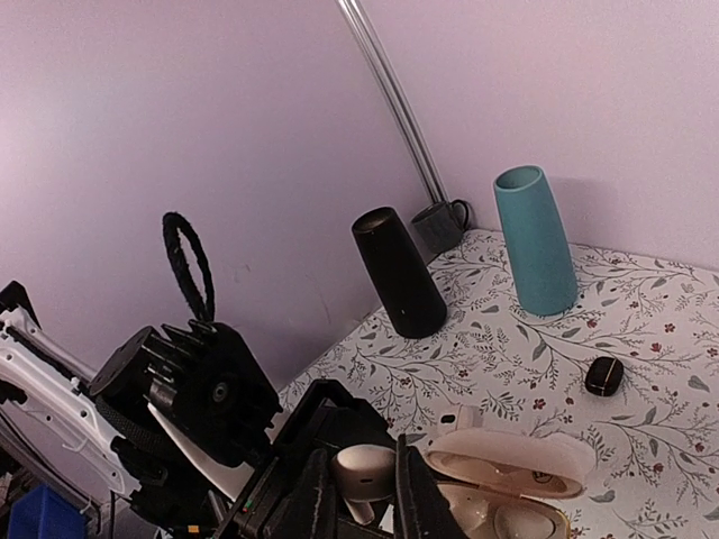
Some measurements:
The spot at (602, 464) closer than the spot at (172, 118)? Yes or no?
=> yes
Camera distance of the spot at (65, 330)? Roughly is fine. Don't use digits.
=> fifty-one centimetres
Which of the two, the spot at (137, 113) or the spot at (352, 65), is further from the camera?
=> the spot at (352, 65)
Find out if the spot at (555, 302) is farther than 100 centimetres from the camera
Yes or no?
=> no
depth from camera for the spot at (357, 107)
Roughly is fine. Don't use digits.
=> seventy-three centimetres
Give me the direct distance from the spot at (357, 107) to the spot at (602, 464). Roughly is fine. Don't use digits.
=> seventy-three centimetres
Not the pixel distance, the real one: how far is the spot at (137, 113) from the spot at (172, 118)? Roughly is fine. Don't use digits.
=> six centimetres
